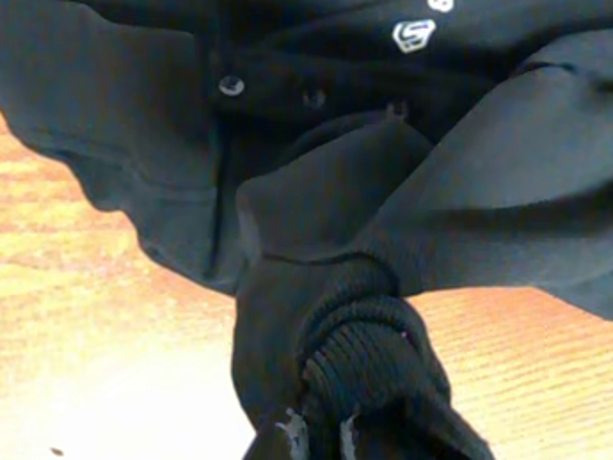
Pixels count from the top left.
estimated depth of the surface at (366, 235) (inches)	8.7
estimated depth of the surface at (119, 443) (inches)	10.6
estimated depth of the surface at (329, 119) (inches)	11.0
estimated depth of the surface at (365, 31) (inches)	11.3
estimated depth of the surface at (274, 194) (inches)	9.0
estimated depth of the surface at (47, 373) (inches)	10.5
